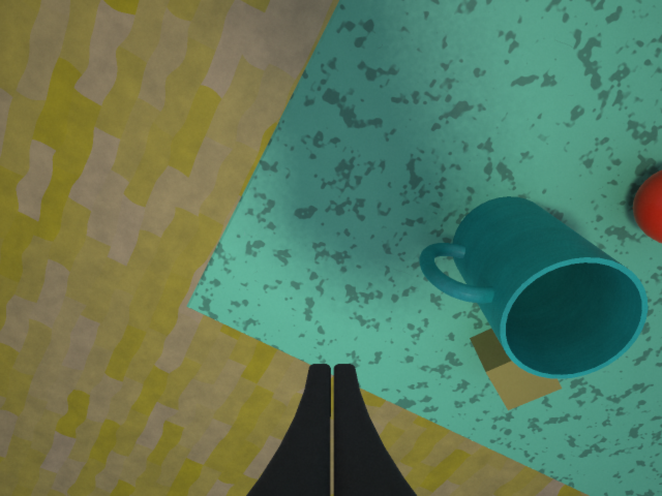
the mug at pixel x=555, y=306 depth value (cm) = 30
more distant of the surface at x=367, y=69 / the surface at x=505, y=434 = surface at x=505, y=434
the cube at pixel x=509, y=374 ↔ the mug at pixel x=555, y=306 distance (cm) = 7
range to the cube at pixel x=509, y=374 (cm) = 33
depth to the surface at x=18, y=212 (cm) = 105
